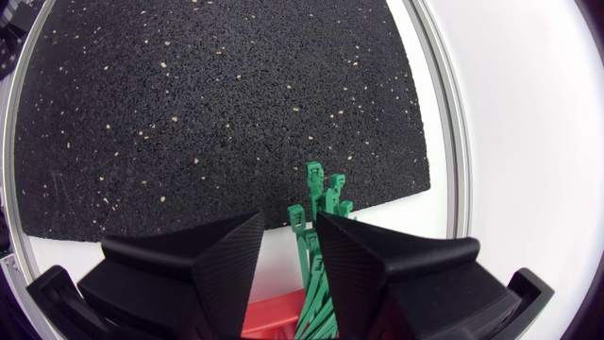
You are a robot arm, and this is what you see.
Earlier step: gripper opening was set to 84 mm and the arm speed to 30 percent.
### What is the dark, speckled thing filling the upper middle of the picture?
A black speckled mat

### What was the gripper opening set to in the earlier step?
The gripper opening was set to 84 mm.

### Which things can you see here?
I can see black gripper fingers, green cable ties, a red object and a dark speckled mat on a white surface.

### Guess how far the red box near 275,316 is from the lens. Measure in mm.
136 millimetres

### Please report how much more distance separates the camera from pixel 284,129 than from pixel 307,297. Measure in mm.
74 millimetres

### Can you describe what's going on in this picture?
A black two-fingered gripper is positioned around a bunch of green cable ties, with a red object below them and a dark speckled mat on a white surface beyond.

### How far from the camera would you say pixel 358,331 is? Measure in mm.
49 millimetres

